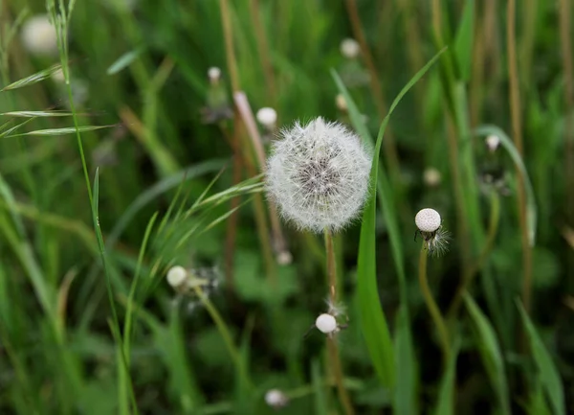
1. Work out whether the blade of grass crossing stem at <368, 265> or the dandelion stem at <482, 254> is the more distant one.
My answer is the dandelion stem.
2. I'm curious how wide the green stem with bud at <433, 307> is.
The green stem with bud at <433, 307>: about 0.004 metres.
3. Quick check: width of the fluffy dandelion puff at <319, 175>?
0.041 metres wide.
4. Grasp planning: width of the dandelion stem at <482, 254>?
Around 0.003 metres, I'd say.
